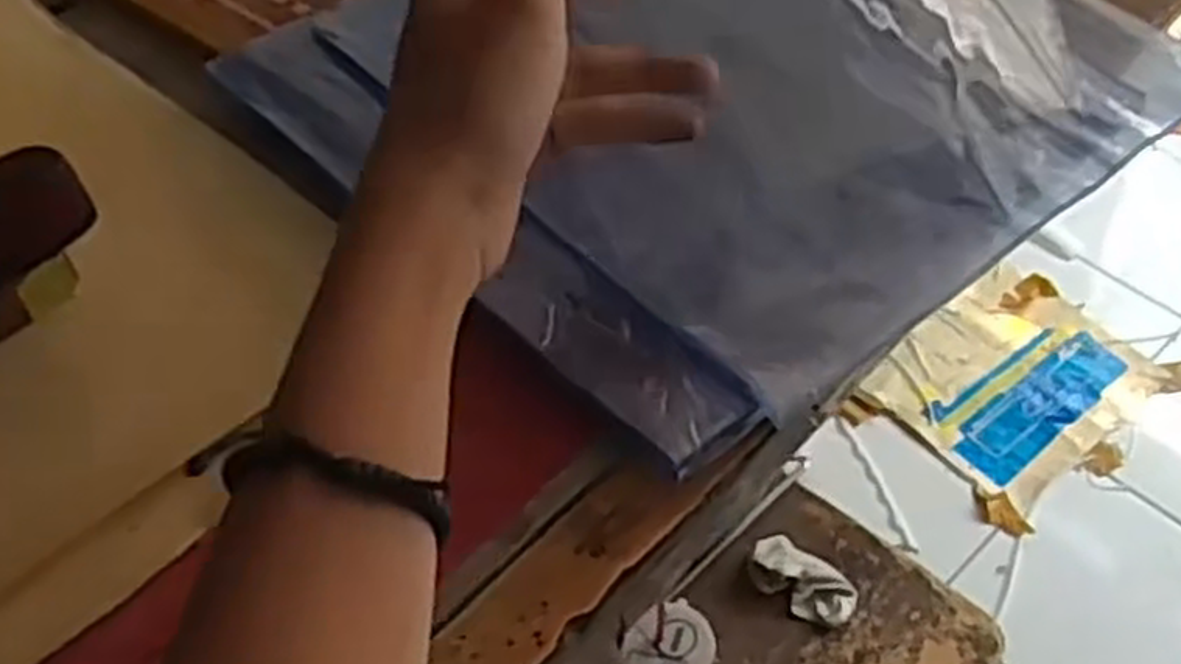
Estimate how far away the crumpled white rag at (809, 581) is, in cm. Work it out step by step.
Endpoints: (750, 551), (852, 616)
Physical size ~ 13.7 cm
Size in the image = sqrt((852 - 750)**2 + (616 - 551)**2) = 121 px
Focal length ~ 1180 px
Depth = focal length * physical size / size in the image = 1180 * 13.7 / 121 = 133.6 cm
